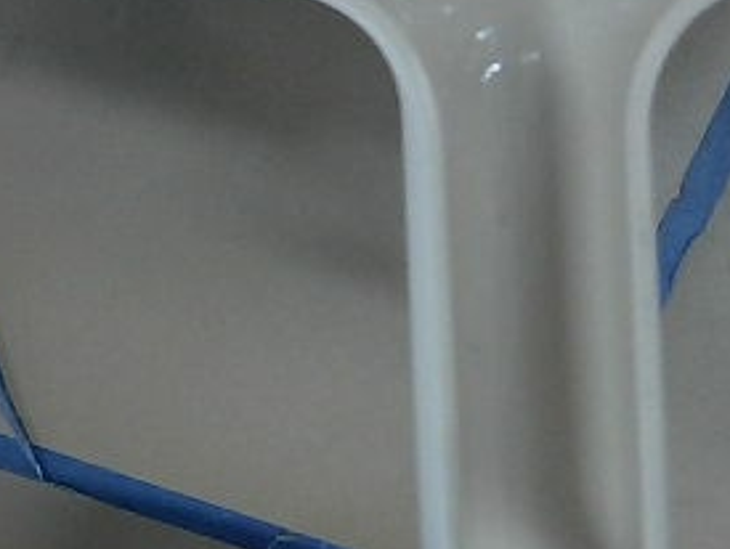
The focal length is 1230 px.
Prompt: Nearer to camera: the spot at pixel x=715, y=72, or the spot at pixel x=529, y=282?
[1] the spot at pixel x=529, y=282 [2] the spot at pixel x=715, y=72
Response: [1] the spot at pixel x=529, y=282

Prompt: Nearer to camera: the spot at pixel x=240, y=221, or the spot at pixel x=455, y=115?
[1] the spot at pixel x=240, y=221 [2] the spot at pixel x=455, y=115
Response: [2] the spot at pixel x=455, y=115

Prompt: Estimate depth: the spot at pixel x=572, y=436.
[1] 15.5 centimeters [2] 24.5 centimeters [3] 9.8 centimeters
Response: [1] 15.5 centimeters

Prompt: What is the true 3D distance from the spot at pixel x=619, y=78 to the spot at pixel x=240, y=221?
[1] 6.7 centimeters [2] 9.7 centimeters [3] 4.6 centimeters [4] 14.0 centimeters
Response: [4] 14.0 centimeters

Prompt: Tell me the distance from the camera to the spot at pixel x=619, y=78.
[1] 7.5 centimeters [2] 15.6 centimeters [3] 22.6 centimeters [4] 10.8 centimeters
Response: [2] 15.6 centimeters

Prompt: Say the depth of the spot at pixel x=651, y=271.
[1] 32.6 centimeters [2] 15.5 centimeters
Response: [2] 15.5 centimeters

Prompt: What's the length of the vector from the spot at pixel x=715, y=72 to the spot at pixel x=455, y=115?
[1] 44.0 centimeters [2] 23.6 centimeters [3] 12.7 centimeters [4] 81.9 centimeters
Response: [3] 12.7 centimeters

